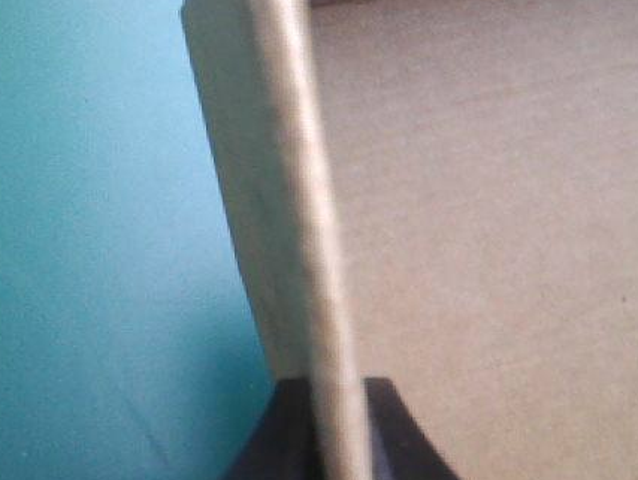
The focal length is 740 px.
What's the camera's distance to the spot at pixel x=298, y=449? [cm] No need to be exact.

9

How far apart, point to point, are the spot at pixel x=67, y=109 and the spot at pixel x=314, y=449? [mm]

217

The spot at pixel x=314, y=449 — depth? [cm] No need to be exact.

9

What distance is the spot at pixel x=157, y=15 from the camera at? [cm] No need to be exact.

30

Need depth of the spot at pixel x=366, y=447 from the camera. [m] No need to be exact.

0.09

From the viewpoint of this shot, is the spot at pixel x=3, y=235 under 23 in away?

yes

